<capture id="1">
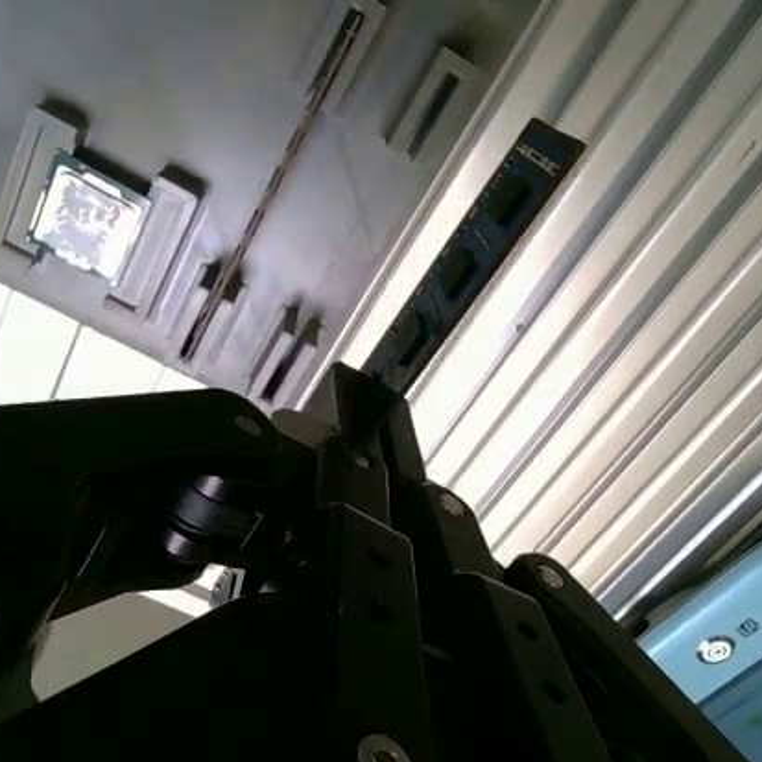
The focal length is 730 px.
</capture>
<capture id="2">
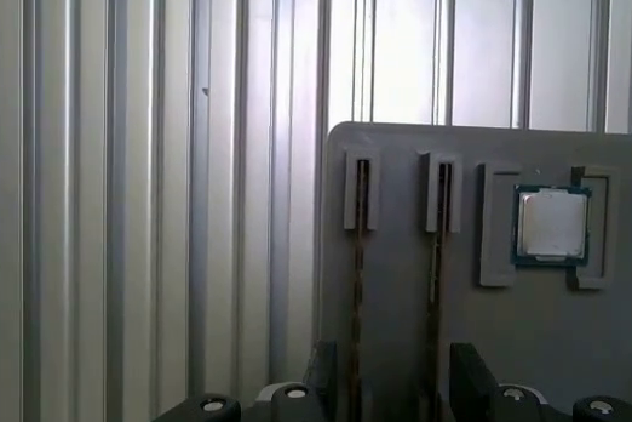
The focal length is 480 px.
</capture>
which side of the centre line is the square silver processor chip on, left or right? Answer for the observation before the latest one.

left

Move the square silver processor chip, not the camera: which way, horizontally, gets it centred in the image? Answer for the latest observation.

left

